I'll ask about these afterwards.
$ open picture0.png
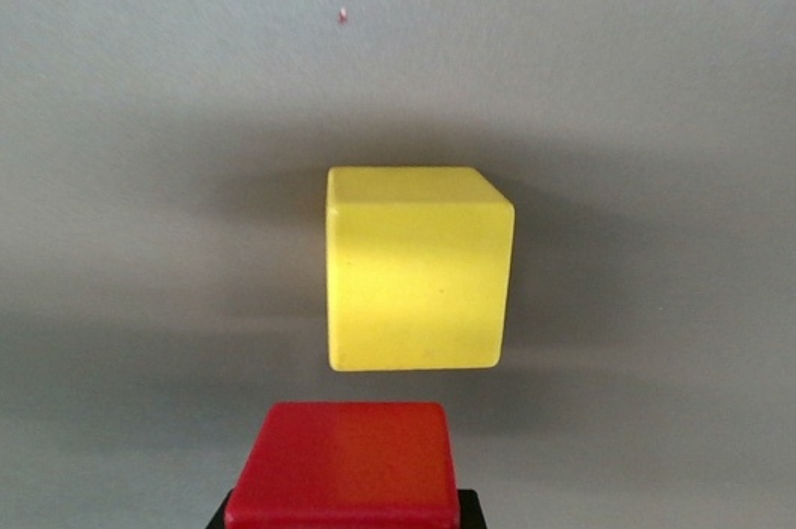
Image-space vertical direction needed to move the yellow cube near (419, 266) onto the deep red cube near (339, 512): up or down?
down
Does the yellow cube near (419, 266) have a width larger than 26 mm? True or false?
true
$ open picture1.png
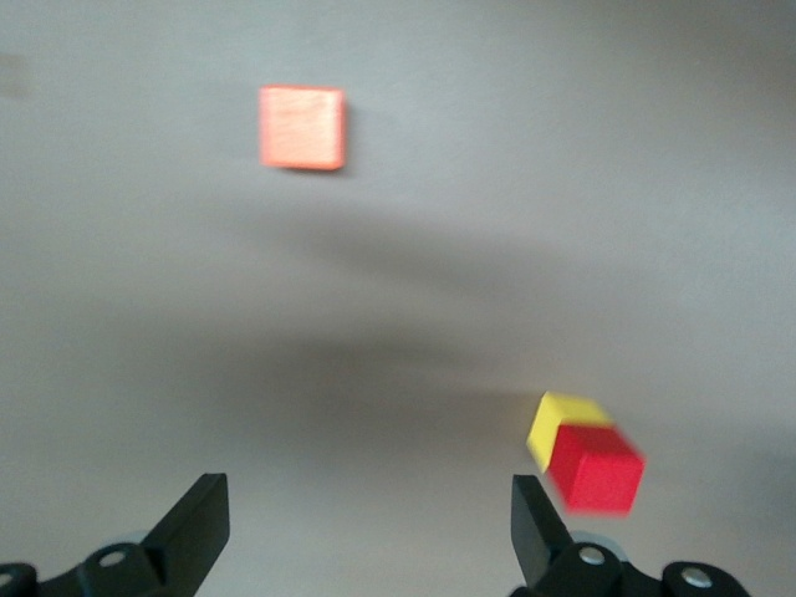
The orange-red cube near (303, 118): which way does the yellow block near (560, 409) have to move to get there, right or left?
left
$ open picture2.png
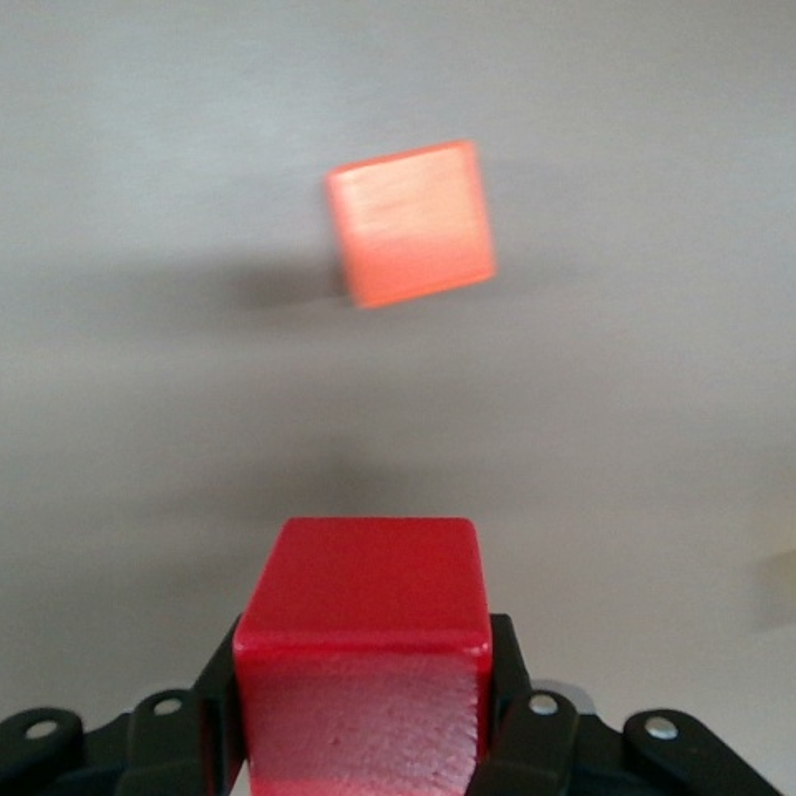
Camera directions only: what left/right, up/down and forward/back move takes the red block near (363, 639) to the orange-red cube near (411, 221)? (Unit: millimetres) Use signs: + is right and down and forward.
(9, -111, 108)
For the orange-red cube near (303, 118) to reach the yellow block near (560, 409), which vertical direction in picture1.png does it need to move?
down
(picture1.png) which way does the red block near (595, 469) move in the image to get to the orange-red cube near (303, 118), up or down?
up
